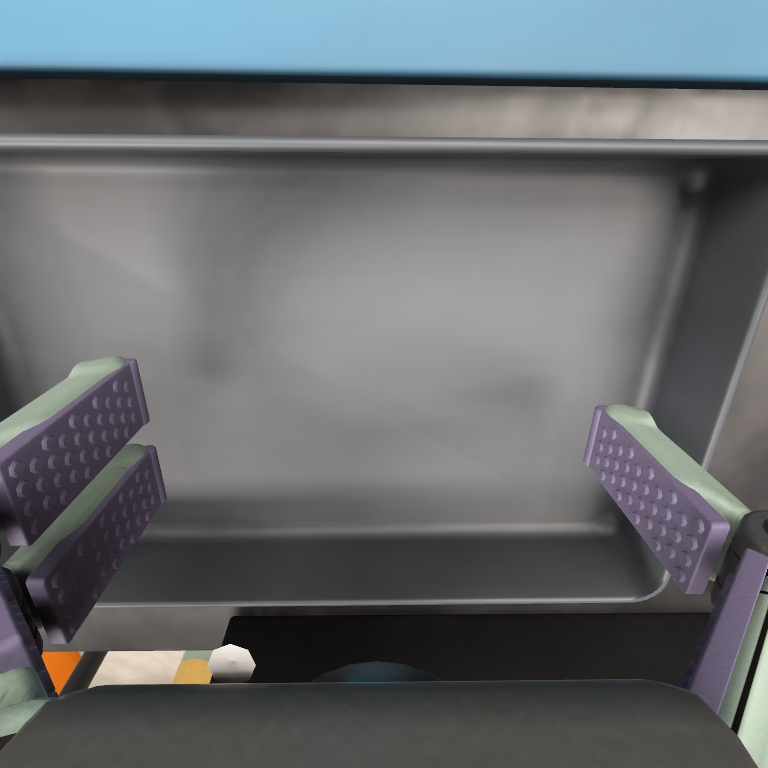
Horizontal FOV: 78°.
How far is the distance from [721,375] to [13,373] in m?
0.214

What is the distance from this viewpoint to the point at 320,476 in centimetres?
17.5

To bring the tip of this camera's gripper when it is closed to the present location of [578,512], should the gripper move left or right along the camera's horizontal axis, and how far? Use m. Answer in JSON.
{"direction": "right", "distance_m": 0.079}

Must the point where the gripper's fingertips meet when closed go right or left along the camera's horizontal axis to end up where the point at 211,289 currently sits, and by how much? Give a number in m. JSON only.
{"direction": "left", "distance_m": 0.050}

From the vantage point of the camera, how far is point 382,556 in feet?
0.576

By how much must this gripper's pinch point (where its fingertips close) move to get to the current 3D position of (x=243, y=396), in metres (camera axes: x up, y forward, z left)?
(0.009, 0.029, 0.045)

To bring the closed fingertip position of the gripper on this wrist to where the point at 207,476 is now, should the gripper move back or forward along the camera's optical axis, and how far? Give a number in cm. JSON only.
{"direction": "forward", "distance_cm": 4.2}

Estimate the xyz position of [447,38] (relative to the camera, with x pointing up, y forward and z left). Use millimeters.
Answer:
(81, 111, -15)

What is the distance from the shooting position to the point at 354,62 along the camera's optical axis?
0.369ft

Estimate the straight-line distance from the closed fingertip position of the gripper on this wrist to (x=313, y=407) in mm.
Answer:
38

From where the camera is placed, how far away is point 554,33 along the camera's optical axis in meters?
0.111

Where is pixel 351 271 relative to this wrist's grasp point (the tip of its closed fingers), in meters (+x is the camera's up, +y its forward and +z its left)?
(0.048, 0.012, 0.007)

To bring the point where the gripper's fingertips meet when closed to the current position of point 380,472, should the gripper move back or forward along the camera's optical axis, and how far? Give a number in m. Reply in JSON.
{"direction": "forward", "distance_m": 0.043}

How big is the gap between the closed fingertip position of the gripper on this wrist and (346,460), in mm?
44

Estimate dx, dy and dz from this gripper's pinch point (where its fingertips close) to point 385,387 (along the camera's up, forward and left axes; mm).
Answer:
(12, 28, -3)

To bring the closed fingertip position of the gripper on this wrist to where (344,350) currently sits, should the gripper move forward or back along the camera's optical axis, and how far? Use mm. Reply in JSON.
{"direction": "forward", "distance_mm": 22}

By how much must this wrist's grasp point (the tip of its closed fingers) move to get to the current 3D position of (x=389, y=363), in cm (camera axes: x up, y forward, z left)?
(2.0, 2.5, -0.5)

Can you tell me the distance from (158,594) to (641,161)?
0.653 feet

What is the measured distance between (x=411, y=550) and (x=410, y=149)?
13.6 centimetres

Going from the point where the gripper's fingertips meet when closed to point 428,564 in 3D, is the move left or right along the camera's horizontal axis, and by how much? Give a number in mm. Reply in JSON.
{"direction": "right", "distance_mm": 19}
